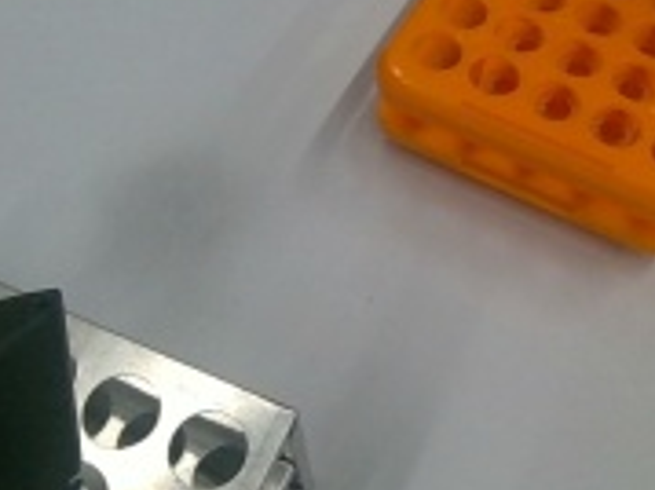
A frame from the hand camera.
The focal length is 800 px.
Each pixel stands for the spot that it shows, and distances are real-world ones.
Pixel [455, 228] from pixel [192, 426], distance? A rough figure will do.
Approximately 14 cm.
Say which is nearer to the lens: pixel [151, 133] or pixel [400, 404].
Going with pixel [400, 404].
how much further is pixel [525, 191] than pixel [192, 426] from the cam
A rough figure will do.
About 10 cm.
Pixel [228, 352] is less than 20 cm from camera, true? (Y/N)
N
